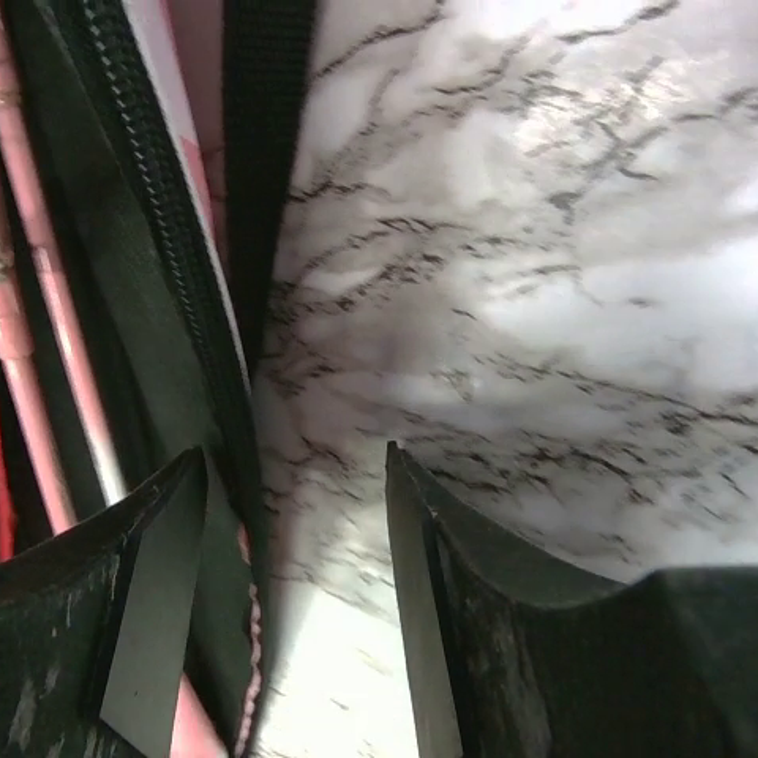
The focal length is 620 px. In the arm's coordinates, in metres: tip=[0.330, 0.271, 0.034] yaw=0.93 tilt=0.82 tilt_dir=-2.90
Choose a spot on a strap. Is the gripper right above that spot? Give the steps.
Strap: pixel (266, 32)
Spot straight below the gripper: (341, 437)
Offset right in the picture ≈ -0.016 m
Offset up in the picture ≈ 0.094 m
Picture right, in the arm's axes = (cos(yaw), sin(yaw)) = (cos(0.93), sin(0.93)) = (0.598, 0.802)
Picture up, in the arm's axes = (-sin(yaw), cos(yaw)) = (-0.802, 0.598)
Move = offset right × picture right + offset up × picture up = -0.016 × (0.598, 0.802) + 0.094 × (-0.802, 0.598) = (-0.085, 0.043) m
Goal = tip + move = (0.330, 0.271) + (-0.085, 0.043) = (0.245, 0.314) m
Length of the move = √((-0.085)² + 0.043²) = 0.095 m
Lined up (within 0.02 m)? 0.095 ≥ 0.02, so no
